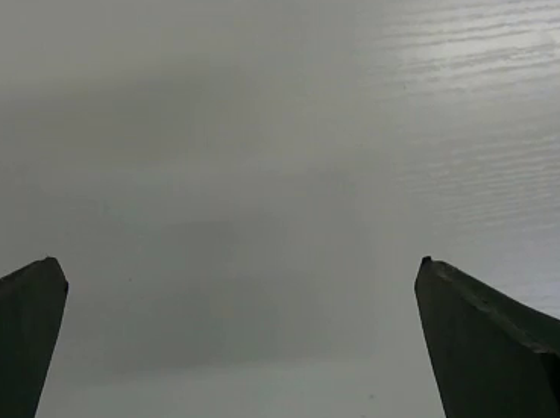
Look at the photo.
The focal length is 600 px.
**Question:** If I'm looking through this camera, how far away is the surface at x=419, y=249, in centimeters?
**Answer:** Its depth is about 26.0 cm.

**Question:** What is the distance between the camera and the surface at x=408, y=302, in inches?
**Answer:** The surface at x=408, y=302 sits about 10.4 in away.

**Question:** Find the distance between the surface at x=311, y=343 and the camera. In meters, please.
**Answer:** The surface at x=311, y=343 sits about 0.273 m away.

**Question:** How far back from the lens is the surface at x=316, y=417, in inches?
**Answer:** It's roughly 11.0 in from the lens.

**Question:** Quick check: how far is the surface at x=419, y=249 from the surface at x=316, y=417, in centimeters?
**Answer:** About 9.3 cm apart.

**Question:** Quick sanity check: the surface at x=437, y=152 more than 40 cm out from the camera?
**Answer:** no

